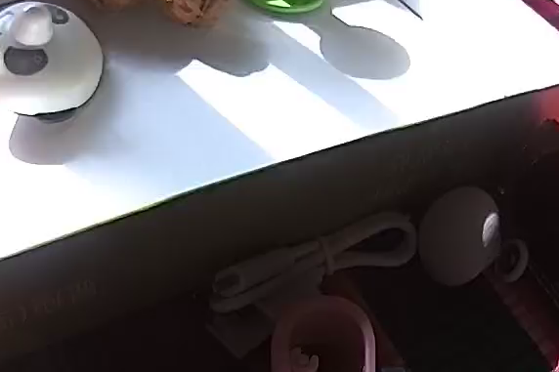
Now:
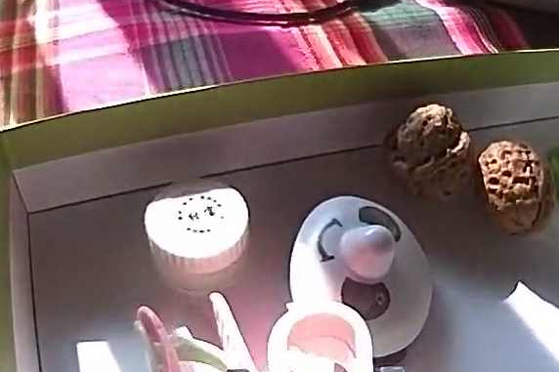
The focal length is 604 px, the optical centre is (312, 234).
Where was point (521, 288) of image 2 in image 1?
[194, 63]
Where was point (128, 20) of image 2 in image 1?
out of view
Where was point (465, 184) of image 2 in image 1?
out of view
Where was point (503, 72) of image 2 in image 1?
out of view
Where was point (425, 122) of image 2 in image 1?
out of view
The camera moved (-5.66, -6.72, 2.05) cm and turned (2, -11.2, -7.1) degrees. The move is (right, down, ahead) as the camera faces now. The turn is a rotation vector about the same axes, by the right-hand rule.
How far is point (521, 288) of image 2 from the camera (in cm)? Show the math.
In image 1: (194, 63)
Lens distortion: too large to triangulate
Depth: about 17.4 cm
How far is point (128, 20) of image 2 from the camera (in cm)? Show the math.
In image 1: out of view, so can't triangulate
Depth: about 23.5 cm
